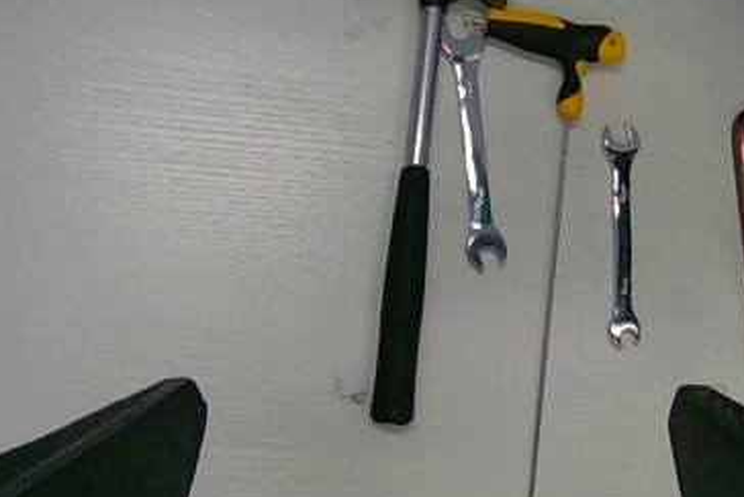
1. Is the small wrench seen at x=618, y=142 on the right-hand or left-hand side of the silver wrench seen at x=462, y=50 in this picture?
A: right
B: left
A
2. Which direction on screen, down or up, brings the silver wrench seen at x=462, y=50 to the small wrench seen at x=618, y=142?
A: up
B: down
B
